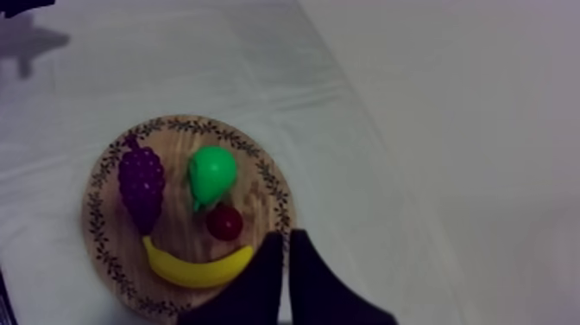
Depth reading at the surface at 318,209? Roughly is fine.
21 inches.

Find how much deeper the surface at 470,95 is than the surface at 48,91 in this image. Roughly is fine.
4 inches.

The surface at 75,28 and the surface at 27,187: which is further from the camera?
The surface at 75,28.

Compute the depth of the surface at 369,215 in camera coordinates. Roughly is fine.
23 inches.

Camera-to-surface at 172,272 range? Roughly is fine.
15 inches.

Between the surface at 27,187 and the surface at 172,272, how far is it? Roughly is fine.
10 inches.

